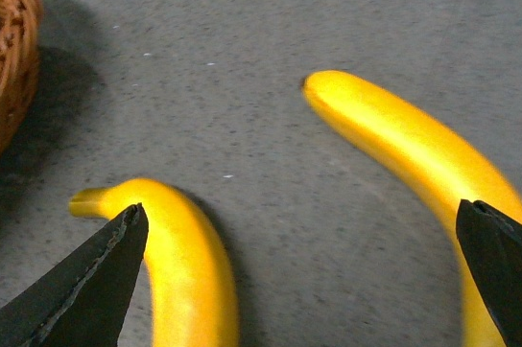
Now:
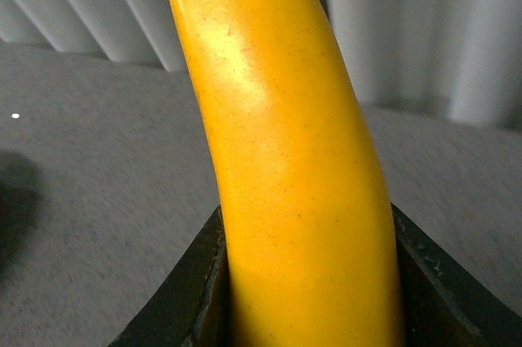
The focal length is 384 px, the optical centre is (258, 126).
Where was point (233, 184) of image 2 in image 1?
moved
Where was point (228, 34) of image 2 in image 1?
moved
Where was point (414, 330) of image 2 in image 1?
on the gripper
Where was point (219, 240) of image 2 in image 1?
on the gripper
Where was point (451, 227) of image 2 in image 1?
out of view
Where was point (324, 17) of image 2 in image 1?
moved
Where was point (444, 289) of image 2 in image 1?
on the gripper
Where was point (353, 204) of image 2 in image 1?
moved
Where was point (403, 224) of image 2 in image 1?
on the gripper
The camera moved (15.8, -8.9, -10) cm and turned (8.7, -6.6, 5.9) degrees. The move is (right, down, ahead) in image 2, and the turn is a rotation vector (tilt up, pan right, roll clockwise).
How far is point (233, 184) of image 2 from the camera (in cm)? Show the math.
Same point in image 1: it moved, so can't triangulate
Estimated depth ≈ 7.5 cm
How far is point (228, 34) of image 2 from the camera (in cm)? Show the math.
Same point in image 1: it moved, so can't triangulate
Estimated depth ≈ 7.7 cm
